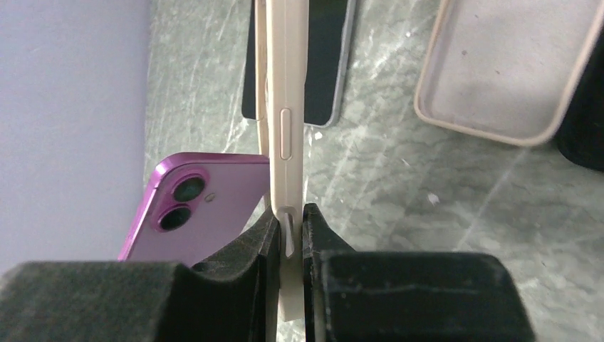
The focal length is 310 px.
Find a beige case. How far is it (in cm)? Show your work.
Pixel: (510, 48)
Edges: (431, 38), (579, 79)
Span in pixels = sqrt((579 - 431)**2 + (79 - 38)**2) = 154 px
True span ~ 7.6 cm
Distance = focal length * true span / span in pixels = 310 * 7.6 / 154 = 15.3 cm
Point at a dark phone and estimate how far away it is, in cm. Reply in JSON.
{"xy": [321, 28], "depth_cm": 25.4}
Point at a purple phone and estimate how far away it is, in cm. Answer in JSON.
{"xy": [206, 190], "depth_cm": 15.9}
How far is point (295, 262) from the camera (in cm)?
12.0
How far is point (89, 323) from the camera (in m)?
0.029
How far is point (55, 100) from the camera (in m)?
0.555
